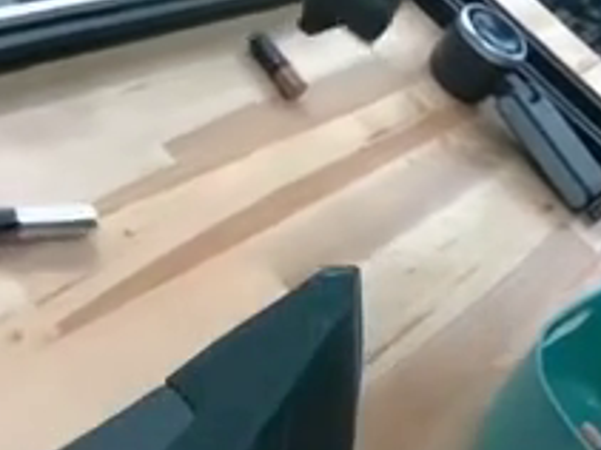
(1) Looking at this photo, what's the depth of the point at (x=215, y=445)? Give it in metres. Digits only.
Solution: 0.067
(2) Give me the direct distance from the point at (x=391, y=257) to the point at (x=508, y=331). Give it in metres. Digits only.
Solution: 0.082
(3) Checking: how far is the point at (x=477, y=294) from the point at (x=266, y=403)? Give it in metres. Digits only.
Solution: 0.486
